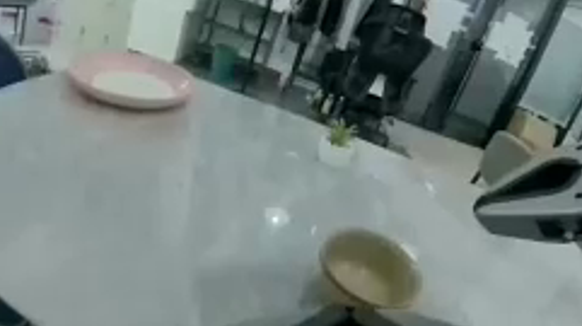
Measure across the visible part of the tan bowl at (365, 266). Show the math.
True span: about 11.3 cm
Edge pixels: (322, 269), (418, 269)
Span in the image = 418 - 322 = 96 px
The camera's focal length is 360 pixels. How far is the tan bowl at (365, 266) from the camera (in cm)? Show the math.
Depth = focal length * true span / span in the image = 360 * 11.3 / 96 = 42.4 cm
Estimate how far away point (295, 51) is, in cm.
370.1
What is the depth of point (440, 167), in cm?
326.6
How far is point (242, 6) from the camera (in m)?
3.402
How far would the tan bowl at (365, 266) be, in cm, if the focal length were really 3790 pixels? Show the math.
Depth = focal length * true span / span in the image = 3790 * 11.3 / 96 = 446.1 cm
